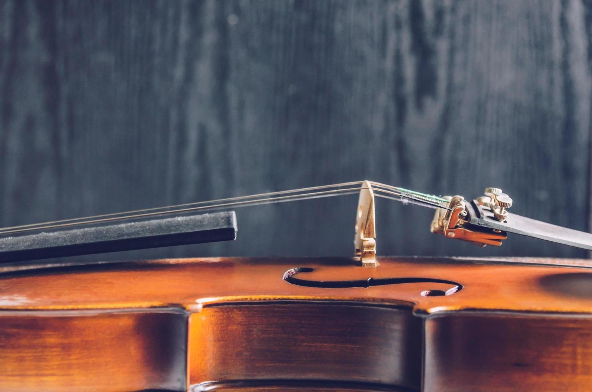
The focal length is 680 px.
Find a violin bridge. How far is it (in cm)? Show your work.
Position in the image: (366, 227)
Edges: (365, 181), (366, 266)
Size in pixels = sqrt((366 - 365)**2 + (266 - 181)**2) = 85 px
True size ~ 3.4 cm
Distance from the camera = focal length * true size / size in pixels = 680 * 3.4 / 85 = 27.2 cm
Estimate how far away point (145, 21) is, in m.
0.30
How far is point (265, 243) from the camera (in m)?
0.31
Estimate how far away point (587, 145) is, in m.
0.31
